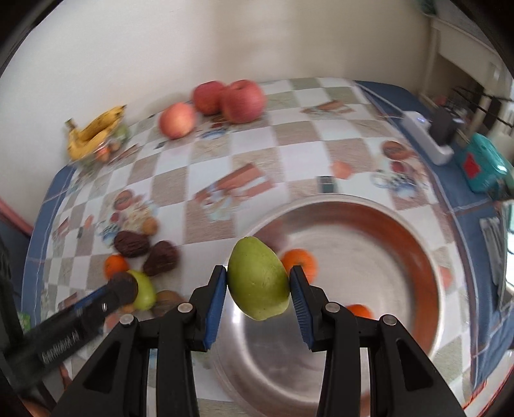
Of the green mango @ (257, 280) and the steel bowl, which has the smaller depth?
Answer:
the green mango
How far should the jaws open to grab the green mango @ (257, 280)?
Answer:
roughly 36mm
